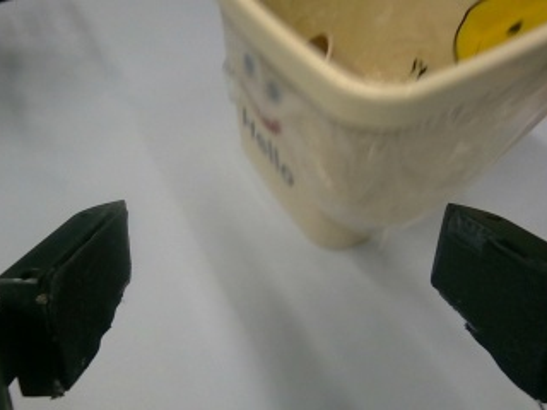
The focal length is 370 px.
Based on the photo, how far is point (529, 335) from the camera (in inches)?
2.75

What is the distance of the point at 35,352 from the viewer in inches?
2.44

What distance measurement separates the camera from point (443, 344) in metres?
0.238

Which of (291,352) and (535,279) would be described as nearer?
(535,279)

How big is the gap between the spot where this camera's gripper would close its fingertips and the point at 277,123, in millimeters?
115

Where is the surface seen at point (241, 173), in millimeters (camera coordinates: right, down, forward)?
(-27, -26, 308)

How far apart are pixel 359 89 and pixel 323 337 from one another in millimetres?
157

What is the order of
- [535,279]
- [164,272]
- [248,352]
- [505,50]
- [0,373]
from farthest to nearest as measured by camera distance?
[164,272], [248,352], [505,50], [535,279], [0,373]

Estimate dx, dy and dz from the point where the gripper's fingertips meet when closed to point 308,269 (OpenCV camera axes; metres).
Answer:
(0.024, 0.038, 0.150)

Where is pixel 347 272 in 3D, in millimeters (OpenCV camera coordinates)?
(51, 47, 262)

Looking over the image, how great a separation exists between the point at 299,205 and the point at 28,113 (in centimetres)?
28.9

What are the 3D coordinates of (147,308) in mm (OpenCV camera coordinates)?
(-85, 70, 244)

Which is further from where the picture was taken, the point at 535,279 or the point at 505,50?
the point at 505,50

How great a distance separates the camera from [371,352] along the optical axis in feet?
0.766

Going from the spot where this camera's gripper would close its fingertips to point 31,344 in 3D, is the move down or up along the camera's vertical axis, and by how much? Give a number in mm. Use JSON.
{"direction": "down", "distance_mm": 18}

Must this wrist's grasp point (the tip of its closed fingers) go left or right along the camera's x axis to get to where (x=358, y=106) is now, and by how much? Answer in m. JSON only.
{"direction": "right", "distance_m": 0.033}

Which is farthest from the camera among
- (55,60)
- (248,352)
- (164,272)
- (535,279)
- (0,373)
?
(55,60)

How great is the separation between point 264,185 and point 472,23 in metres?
0.178

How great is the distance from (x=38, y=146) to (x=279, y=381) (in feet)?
0.943

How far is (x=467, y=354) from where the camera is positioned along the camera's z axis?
0.770 ft

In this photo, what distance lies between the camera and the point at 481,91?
0.163 m

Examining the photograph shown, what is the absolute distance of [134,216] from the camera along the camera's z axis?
28.3 centimetres

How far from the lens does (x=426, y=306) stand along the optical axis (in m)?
0.251

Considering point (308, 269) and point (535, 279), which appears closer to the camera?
point (535, 279)

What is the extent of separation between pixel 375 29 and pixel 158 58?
0.735 ft

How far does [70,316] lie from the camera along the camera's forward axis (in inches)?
2.58

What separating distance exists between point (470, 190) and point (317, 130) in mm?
184
